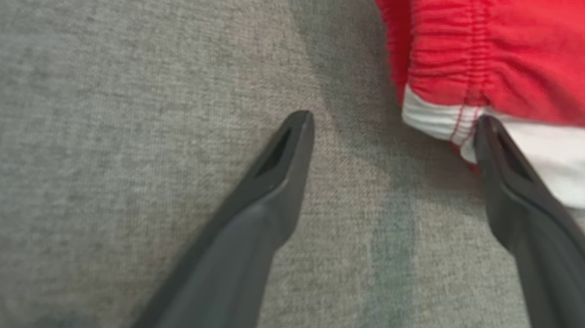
The spot at pixel (251, 269) lies at roughly 3.0 inches from the camera.
Measured point to point, the spot at pixel (153, 181) and the spot at pixel (251, 269) are 1.2 inches apart.
Relative to the camera, the spot at pixel (305, 298) sits at a depth of 3.8 inches.
Relative to the camera, the spot at pixel (274, 22) is deeper than the spot at pixel (153, 181) by 0.9 inches.
The direct distance between the spot at pixel (500, 274) and the spot at pixel (274, 22) works out to 4.0 inches.
Relative to the camera, the spot at pixel (233, 98) sits at a depth of 4.0 inches.
